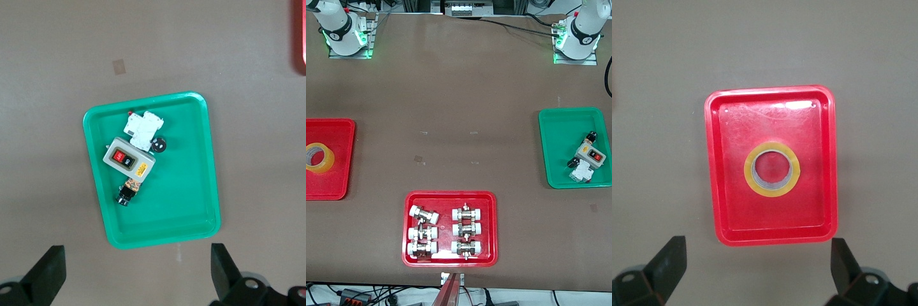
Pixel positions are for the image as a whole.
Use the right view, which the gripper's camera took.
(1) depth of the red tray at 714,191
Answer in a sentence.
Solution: The distance between the lens and the red tray at 714,191 is 52.5 cm.
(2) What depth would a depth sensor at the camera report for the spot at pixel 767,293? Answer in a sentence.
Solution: The z-distance from the camera to the spot at pixel 767,293 is 58.2 cm.
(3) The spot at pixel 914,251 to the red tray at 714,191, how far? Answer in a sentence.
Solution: The Euclidean distance from the spot at pixel 914,251 to the red tray at 714,191 measures 47.5 cm.
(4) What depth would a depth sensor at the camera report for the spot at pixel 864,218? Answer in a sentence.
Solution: The spot at pixel 864,218 is at a depth of 54.8 cm.
